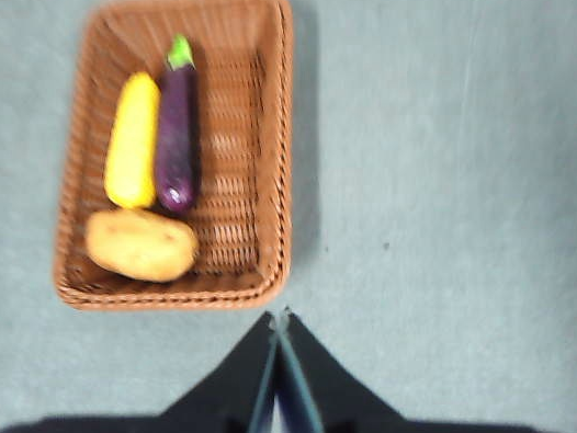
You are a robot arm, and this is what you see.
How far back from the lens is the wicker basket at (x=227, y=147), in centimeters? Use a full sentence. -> The distance from the camera to the wicker basket at (x=227, y=147) is 47 centimeters.
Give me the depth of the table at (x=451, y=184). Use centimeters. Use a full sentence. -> The distance from the camera to the table at (x=451, y=184) comes out to 44 centimeters.
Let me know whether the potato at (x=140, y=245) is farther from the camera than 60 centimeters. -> Nope
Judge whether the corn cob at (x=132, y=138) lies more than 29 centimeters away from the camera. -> Yep
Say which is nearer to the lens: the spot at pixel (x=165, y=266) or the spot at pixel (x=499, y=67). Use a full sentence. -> Weighing the spot at pixel (x=165, y=266) against the spot at pixel (x=499, y=67) for camera distance, the nearer is the spot at pixel (x=165, y=266).
